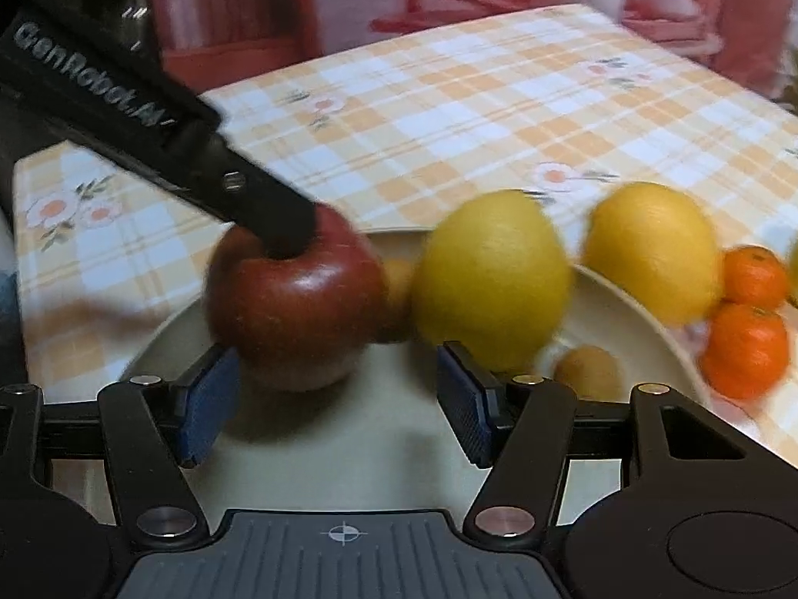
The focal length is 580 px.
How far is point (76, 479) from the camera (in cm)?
16.3
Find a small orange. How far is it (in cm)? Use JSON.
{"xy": [746, 359], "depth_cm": 16.7}
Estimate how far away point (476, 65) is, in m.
0.438
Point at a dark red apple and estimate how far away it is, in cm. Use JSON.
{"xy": [301, 318], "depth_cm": 16.6}
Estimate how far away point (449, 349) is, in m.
0.127
